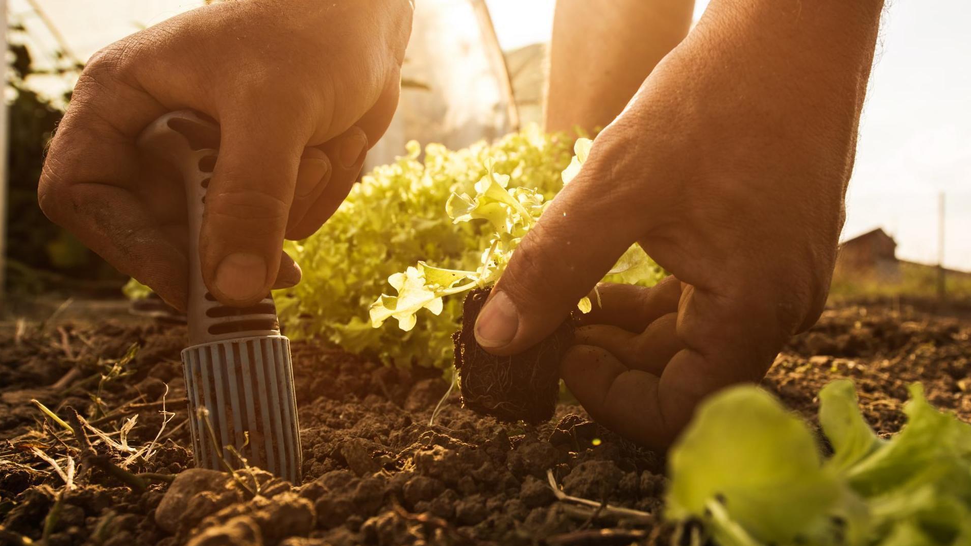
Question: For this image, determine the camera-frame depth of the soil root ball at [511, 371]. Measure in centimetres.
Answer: 34.4 cm.

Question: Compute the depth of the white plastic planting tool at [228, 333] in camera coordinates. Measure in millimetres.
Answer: 317 mm.

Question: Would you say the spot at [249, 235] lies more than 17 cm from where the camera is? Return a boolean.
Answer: True

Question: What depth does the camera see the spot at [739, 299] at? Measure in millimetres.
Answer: 286 mm.

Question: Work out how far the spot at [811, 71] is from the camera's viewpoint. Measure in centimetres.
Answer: 29.7 cm.

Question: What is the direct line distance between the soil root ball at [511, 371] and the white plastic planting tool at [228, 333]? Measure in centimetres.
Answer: 10.5 cm.

